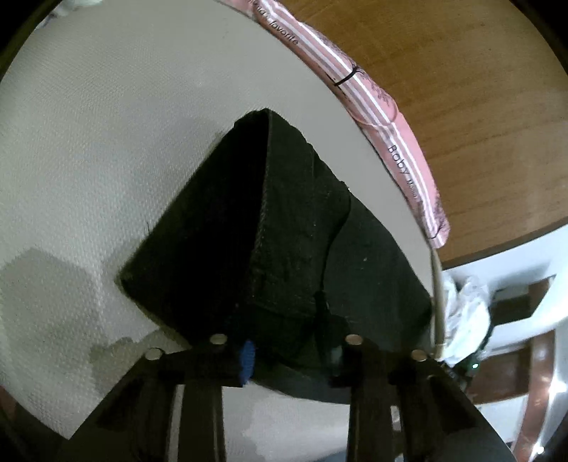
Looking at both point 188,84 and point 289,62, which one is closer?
point 188,84

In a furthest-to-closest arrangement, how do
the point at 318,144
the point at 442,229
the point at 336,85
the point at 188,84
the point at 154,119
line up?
1. the point at 442,229
2. the point at 336,85
3. the point at 318,144
4. the point at 188,84
5. the point at 154,119

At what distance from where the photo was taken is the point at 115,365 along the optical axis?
8.0 centimetres

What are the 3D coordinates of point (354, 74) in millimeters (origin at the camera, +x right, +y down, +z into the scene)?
(145, -346, 343)

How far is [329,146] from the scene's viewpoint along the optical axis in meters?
0.301

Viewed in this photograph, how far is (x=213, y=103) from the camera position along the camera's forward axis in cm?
17.1

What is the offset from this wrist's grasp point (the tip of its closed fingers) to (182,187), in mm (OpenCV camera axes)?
(-71, -72, 8)

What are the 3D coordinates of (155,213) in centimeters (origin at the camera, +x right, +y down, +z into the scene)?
(-8.2, -1.7, 12.1)

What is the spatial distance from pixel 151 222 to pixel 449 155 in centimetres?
83.3

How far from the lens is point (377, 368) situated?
65 millimetres

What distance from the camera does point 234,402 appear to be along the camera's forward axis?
0.119 metres

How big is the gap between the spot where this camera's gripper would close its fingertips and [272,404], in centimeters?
9.5

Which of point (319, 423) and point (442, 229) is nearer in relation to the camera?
point (319, 423)

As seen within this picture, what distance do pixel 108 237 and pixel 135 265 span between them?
26 mm

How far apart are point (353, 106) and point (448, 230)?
61.3 centimetres

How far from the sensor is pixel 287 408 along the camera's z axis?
0.146 m

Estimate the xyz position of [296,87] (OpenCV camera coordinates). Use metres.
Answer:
(0.019, -0.244, 0.289)

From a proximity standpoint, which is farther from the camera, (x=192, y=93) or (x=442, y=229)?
(x=442, y=229)

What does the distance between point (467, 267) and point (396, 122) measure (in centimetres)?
105.1

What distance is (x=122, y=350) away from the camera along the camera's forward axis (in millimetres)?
86

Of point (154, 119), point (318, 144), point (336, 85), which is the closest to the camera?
point (154, 119)

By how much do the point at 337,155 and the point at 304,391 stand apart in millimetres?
313

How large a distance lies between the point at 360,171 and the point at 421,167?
0.280 meters

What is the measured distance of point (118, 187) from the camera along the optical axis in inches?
4.10

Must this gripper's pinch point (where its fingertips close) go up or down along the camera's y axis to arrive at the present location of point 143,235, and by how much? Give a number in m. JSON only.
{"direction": "up", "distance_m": 0.038}

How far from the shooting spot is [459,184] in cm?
61.6

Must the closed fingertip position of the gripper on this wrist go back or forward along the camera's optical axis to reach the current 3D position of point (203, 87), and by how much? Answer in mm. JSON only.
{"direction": "forward", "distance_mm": 35}
